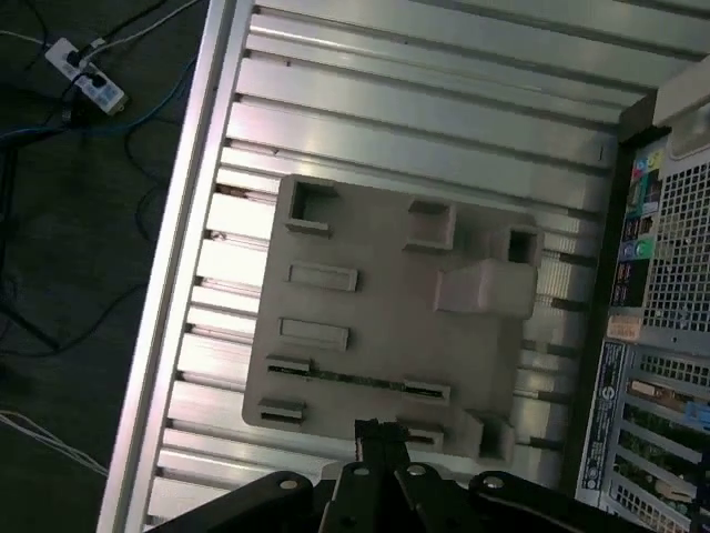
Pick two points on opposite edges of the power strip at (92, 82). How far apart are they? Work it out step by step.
Physical span: about 23.3 cm
Opposite edges: (53, 46), (121, 109)
Span in the image = sqrt((121 - 53)^2 + (109 - 46)^2) = 93 px
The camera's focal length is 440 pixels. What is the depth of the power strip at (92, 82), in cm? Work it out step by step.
Depth = focal length * physical span / span in the image = 440 * 23.3 / 93 = 110.2 cm
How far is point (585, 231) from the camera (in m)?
0.375
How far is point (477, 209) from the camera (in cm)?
36.7
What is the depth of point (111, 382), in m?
1.173
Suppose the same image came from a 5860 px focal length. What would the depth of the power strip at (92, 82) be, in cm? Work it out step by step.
Depth = focal length * physical span / span in the image = 5860 * 23.3 / 93 = 1468.2 cm
